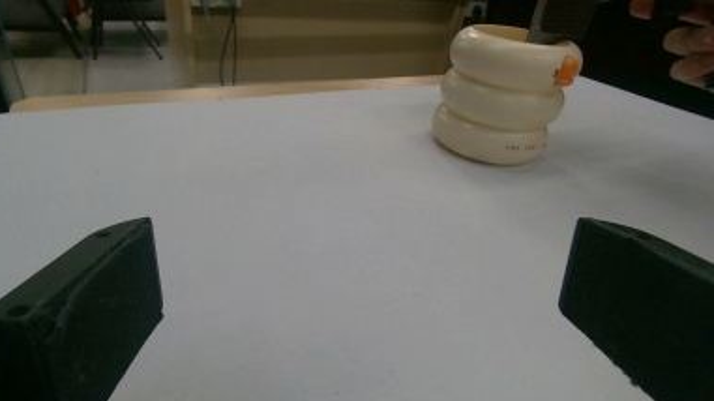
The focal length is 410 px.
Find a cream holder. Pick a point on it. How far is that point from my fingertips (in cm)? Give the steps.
Where the fingertips would meet: at (353, 232), depth ≈ 11.2 cm
Cream holder: at (508, 77), depth ≈ 31.0 cm
Ahead = object depth − fingertip depth = 31.0 − 11.2 = 19.8 cm
Right of the fingertips ≈ 13.7 cm
Down from the fingertips ≈ -11.5 cm
Total distance = √(ahead² + right² + down²) = √(19.8² + 13.7² + (-11.5)²) = 26.7 cm
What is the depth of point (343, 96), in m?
0.472
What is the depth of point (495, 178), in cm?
33.5
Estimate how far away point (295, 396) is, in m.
0.163
